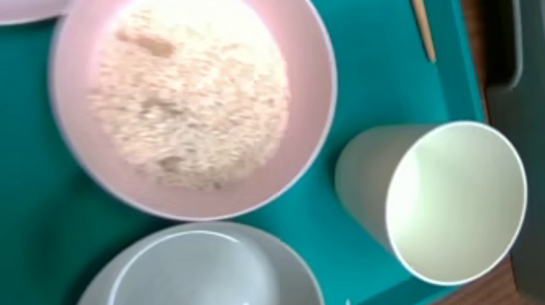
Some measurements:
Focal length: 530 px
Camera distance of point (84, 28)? Roughly 9 inches.
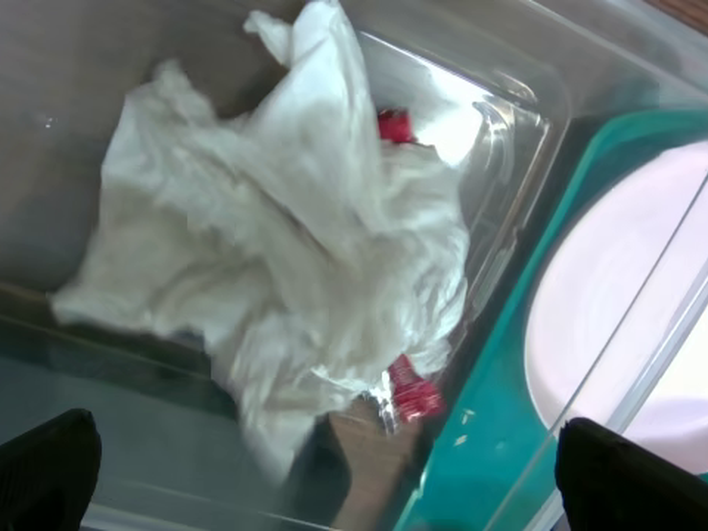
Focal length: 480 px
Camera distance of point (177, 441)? Roughly 7 inches.
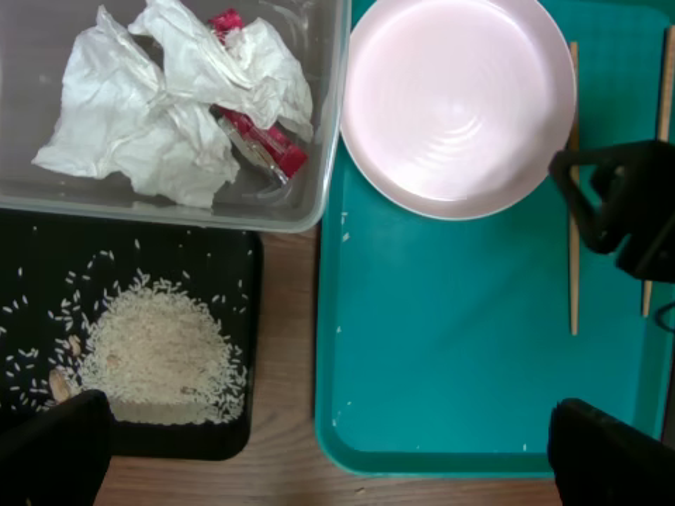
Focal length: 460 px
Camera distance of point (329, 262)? Roughly 15 inches.
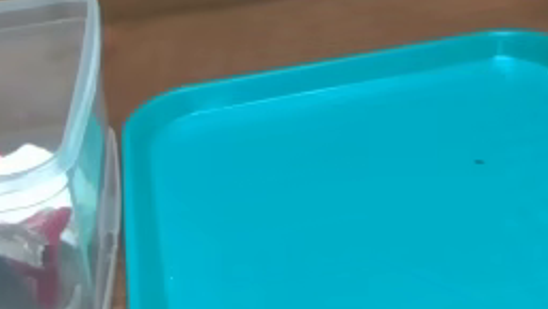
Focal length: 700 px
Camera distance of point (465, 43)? Roughly 19 inches.
